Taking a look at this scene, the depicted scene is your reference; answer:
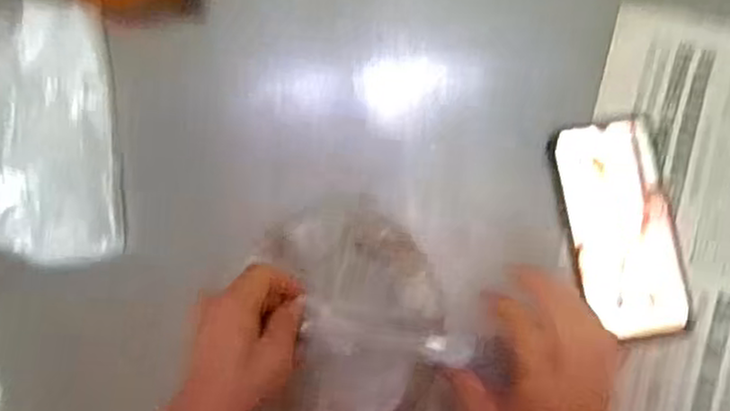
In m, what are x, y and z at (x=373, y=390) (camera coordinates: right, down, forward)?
(0.005, 0.127, 0.468)

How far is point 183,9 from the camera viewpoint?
58.9 cm

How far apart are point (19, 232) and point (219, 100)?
0.21 metres

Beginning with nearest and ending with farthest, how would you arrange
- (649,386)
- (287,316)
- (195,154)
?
1. (287,316)
2. (649,386)
3. (195,154)

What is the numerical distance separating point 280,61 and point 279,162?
0.308 feet

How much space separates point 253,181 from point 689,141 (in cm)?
37.4

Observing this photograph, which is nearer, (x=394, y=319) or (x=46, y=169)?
(x=394, y=319)

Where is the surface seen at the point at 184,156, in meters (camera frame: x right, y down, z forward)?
(-0.167, -0.045, 0.637)

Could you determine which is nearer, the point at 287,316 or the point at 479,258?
the point at 287,316

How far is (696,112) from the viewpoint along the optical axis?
0.56m

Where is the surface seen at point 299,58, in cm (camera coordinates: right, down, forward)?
(-6.3, -13.7, 66.5)

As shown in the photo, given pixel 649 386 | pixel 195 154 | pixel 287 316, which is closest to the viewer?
pixel 287 316

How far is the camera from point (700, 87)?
0.57 meters

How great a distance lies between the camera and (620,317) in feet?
1.71

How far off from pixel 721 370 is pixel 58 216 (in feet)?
1.71

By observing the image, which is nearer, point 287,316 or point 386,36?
point 287,316

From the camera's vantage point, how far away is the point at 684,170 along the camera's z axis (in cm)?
55.7

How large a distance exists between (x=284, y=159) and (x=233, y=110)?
6.8 centimetres

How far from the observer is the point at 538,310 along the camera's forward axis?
437 mm

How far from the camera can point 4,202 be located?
540 mm

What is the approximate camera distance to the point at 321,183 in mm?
693

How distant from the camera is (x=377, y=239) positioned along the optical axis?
0.49m

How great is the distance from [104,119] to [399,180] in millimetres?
294
